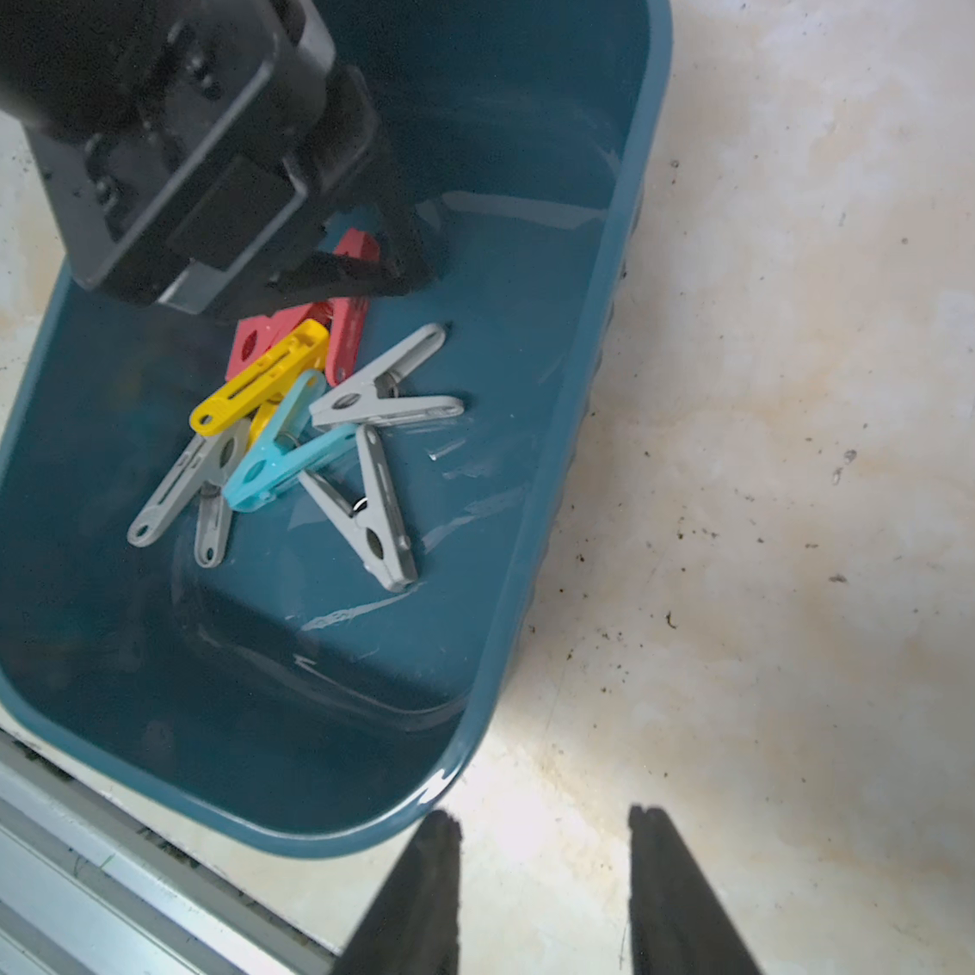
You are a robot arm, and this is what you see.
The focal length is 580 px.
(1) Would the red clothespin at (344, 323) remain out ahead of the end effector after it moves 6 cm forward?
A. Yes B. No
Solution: A
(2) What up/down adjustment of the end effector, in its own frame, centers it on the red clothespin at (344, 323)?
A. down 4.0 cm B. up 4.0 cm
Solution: B
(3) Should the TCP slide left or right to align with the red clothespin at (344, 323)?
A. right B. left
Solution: B
